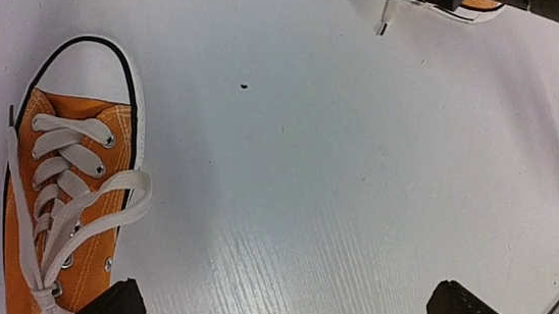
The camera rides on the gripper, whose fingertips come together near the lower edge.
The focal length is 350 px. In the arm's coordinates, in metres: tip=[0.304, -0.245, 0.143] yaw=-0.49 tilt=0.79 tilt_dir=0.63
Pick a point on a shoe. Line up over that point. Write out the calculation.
Shoe: at (75, 185)
Spot straight below the gripper: (205, 252)
Gap right in the picture ≈ -0.078 m
Gap up in the picture ≈ 0.036 m
Picture right, in the arm's axes = (cos(yaw), sin(yaw)) = (cos(-0.49), sin(-0.49)) = (0.882, -0.471)
Picture up, in the arm's axes = (-sin(yaw), cos(yaw)) = (0.471, 0.882)
Move = gap right × picture right + gap up × picture up = -0.078 × (0.882, -0.471) + 0.036 × (0.471, 0.882) = (-0.052, 0.068) m
New position = tip + move = (0.304, -0.245) + (-0.052, 0.068) = (0.252, -0.177) m
Length of the move = √((-0.052)² + 0.068²) = 0.086 m
Lined up already (within 0.02 m)? 0.086 ≥ 0.02, so no
